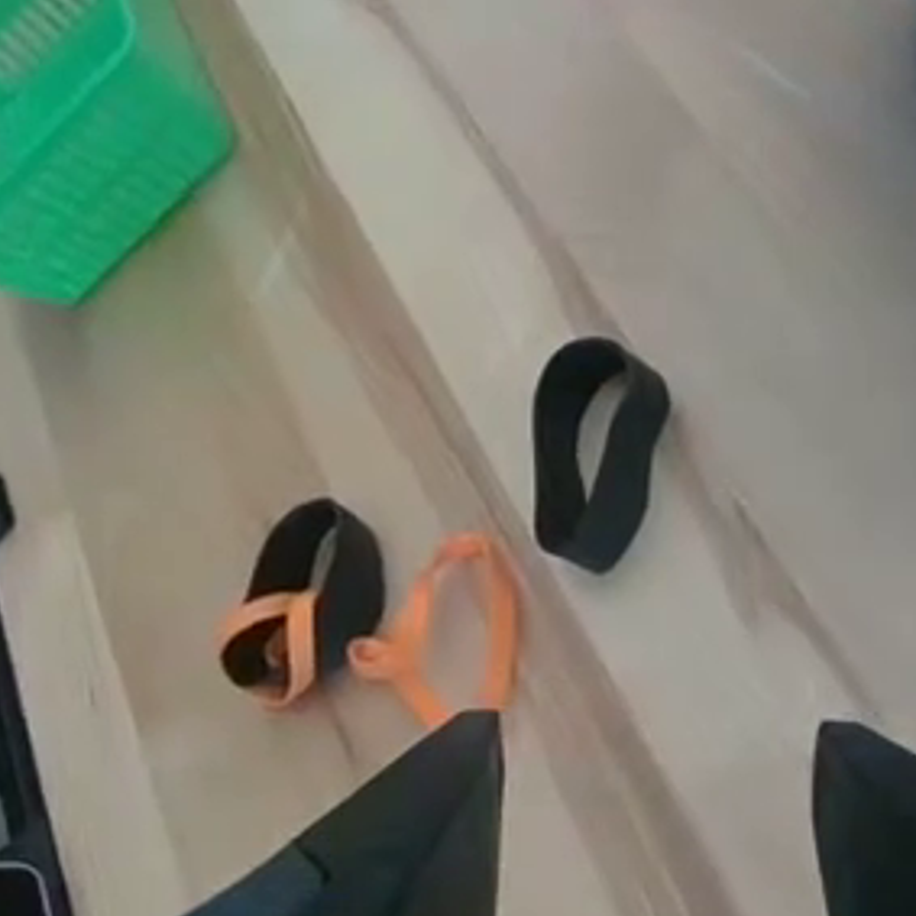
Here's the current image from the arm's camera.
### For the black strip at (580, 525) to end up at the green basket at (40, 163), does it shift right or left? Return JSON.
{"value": "left"}

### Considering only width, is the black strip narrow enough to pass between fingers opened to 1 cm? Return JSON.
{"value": false}

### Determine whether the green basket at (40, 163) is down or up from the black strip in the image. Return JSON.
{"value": "up"}

